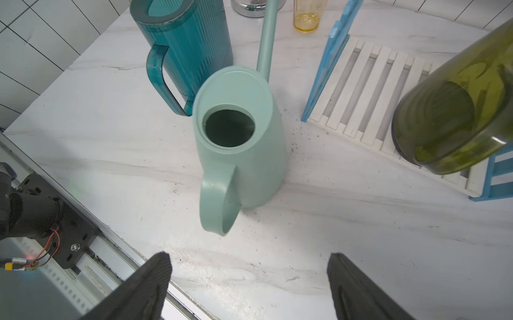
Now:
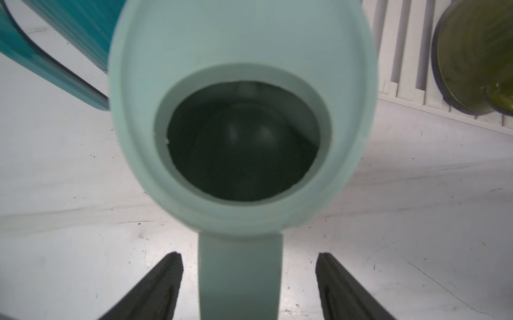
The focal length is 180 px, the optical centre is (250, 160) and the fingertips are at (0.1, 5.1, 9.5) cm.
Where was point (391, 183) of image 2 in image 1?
[347, 200]
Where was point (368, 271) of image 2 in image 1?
[315, 256]
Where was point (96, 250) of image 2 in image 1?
[148, 193]
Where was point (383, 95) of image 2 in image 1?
[350, 138]
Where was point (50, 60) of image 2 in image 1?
[166, 87]
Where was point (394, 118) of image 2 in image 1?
[359, 156]
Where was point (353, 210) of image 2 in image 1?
[314, 211]
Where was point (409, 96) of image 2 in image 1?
[370, 143]
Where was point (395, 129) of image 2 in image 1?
[358, 164]
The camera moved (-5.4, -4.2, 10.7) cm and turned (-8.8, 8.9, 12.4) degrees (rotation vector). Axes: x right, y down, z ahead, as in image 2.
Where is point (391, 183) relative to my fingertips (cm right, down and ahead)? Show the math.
Same point in image 1: (347, 200)
Lens distortion: small
Without the rotation = (347, 200) rotated by (8.8, -8.9, -12.4) degrees = (315, 153)
Shift in x = 315 - 391 = -76 px
Pixels from centre = 315 - 250 = 65 px
Depth = (focal length × move right - pixels from centre × move ahead) / shift = (180 × (-5.4) - 65 × 10.7) / (-76) = (-972 - 695.5) / (-76) = -1667.5 / (-76) = 21.9 cm
Right of the camera ≈ 17.2 cm
Down from the camera ≈ 2.6 cm
From the fingertips = (right, down, depth) - fingertips = (17.2, 2.6, 21.9) - (0.1, 5.1, 9.5) = (17.1, -2.5, 12.4) cm
Is that point where the fingertips would close? no
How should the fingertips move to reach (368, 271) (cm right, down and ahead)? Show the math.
Same point in image 1: (315, 256)
Lens distortion: small
Without the rotation = (315, 256) rotated by (8.8, -8.9, -12.4) degrees = (296, 208)
Shift in x = 296 - 368 = -72 px
Pixels from centre = 296 - 250 = 46 px
Depth = (focal length × move right - pixels from centre × move ahead) / shift = (180 × (-5.4) - 46 × 10.7) / (-72) = (-972 - 492.2) / (-72) = -1464.2 / (-72) = 20.3 cm
Right of the camera ≈ 13.3 cm
Down from the camera ≈ 11.8 cm
From the fingertips = (right, down, depth) - fingertips = (13.3, 11.8, 20.3) - (0.1, 5.1, 9.5) = (13.2, 6.7, 10.8) cm
Is that point where the fingertips would close? no
